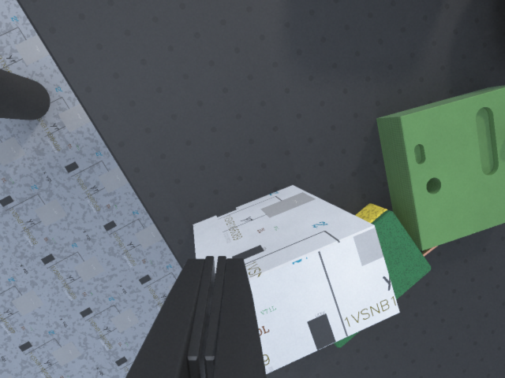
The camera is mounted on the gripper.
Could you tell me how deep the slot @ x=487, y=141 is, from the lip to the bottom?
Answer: 5 millimeters.
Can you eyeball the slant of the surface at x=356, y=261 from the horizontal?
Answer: 0°.
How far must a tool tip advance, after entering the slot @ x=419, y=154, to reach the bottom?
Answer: 5 millimeters.
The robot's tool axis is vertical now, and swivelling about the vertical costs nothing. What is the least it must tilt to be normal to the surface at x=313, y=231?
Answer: 90°.
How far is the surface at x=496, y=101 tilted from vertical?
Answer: 90°.
